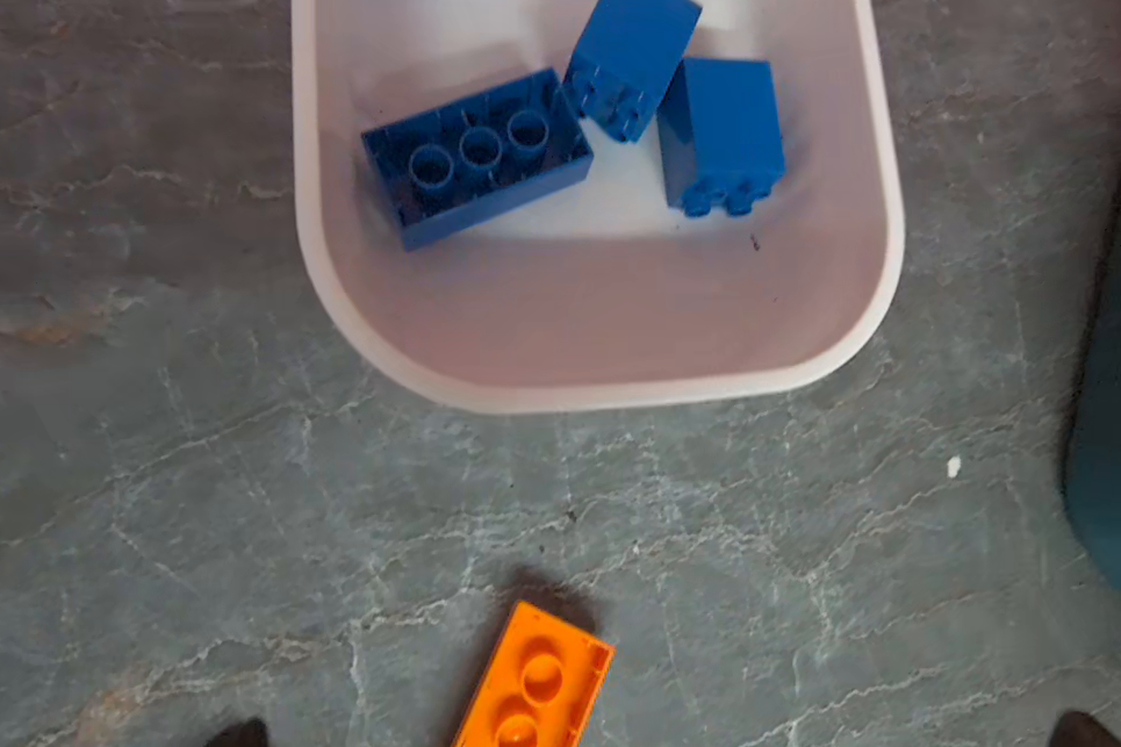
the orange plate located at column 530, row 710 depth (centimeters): 23
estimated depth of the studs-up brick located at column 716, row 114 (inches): 10
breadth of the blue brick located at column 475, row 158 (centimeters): 4
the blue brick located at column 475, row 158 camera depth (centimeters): 25
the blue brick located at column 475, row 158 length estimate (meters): 0.06
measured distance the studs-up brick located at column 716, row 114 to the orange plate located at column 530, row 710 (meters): 0.18
